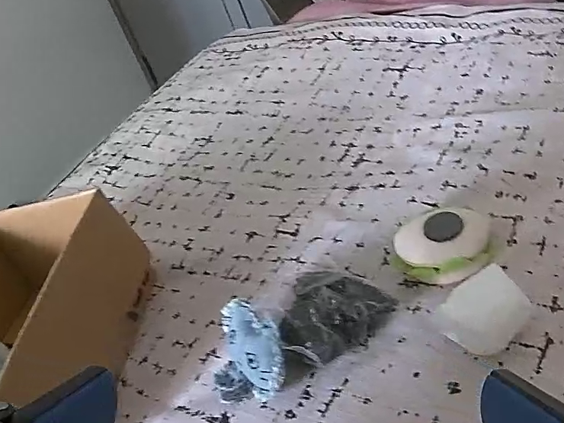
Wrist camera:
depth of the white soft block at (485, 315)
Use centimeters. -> 28.5 cm
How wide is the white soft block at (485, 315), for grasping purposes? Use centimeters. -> 4.6 cm
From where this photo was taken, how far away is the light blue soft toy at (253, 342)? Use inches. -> 12.6 in
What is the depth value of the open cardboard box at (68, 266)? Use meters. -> 0.364 m
